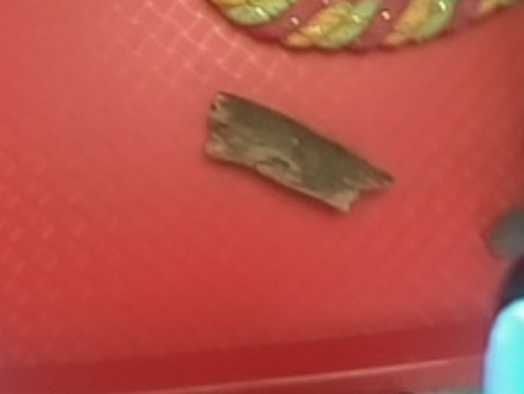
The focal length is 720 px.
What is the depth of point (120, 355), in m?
0.259
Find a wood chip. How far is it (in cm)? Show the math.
Pixel: (257, 138)
Edge pixels: (208, 119), (375, 188)
Size in pixels = √((375 - 208)² + (188 - 119)²) = 181 px
Actual size ≈ 6.3 cm
Depth = focal length · actual size / size in pixels = 720 · 6.3 / 181 = 25.1 cm
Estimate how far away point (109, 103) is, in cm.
26.2
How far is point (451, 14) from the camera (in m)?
0.250
